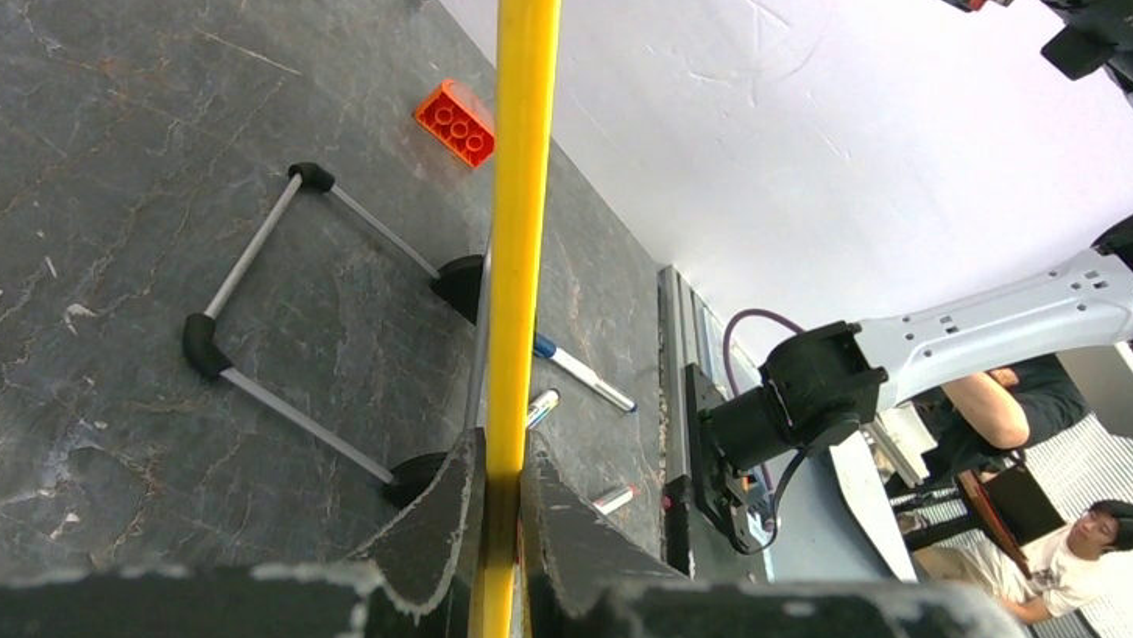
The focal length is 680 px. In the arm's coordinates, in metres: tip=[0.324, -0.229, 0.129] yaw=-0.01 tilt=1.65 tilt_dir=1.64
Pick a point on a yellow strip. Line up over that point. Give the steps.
Yellow strip: at (524, 186)
Going straight down, the gripper lands at: (238, 620)
Error right in the picture ≈ -0.050 m (measured parallel to the ground, though from here the point appears right of the landing spot)
Error up in the picture ≈ -0.019 m (measured parallel to the ground, though from here the point appears above the landing spot)
Picture right, in the arm's axes = (cos(yaw), sin(yaw)) = (cos(-0.01), sin(-0.01)) = (1.000, -0.010)
Picture up, in the arm's axes = (-sin(yaw), cos(yaw)) = (0.010, 1.000)
Move = error right × picture right + error up × picture up = -0.050 × (1.000, -0.010) + (-0.019) × (0.010, 1.000) = (-0.050, -0.018) m
Goal = tip + move = (0.324, -0.229) + (-0.050, -0.018) = (0.274, -0.247) m
Length of the move = √((-0.050)² + (-0.018)²) = 0.053 m
Lined up already (within 0.02 m)? 0.053 ≥ 0.02, so no
